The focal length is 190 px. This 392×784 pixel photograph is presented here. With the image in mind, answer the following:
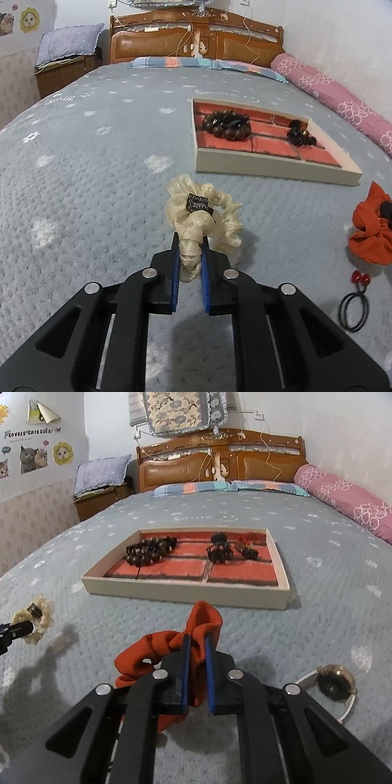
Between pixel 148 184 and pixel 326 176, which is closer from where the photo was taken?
pixel 148 184

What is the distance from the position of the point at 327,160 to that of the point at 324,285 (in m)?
0.292

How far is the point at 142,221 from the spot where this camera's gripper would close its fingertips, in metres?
0.071

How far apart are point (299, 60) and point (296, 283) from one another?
6.443ft

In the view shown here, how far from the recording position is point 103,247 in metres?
0.154

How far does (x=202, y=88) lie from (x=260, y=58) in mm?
1365

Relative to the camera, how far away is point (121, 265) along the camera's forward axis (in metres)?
0.146

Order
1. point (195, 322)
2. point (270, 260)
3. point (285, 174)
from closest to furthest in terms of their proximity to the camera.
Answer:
point (195, 322)
point (270, 260)
point (285, 174)

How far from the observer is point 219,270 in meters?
0.079

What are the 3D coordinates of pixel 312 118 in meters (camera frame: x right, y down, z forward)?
(0.440, -0.287, 0.553)

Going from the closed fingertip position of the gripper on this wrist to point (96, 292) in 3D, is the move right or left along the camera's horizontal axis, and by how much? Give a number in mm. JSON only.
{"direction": "left", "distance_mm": 33}

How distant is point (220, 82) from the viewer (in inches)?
30.57

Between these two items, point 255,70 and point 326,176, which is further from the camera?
point 255,70

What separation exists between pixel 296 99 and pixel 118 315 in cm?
103.3

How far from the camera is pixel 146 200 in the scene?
0.203 meters

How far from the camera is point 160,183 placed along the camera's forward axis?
8.87 inches

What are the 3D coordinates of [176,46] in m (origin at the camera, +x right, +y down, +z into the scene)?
(-0.159, -1.373, 1.291)

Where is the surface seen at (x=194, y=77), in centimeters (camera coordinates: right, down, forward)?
(-0.1, -59.7, 80.7)

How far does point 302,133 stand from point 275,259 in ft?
0.975

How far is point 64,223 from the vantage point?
0.164 meters

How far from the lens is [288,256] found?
0.168 meters

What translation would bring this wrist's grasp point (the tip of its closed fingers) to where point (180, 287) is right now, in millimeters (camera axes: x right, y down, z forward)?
(-8, 44, 10)

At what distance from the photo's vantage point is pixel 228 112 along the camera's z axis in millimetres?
348

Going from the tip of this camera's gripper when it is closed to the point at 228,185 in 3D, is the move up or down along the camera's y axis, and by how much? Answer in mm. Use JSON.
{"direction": "up", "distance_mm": 46}

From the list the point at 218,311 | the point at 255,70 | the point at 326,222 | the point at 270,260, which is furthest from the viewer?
the point at 255,70

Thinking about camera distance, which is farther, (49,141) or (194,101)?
(194,101)

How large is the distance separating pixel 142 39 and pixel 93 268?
1.898m
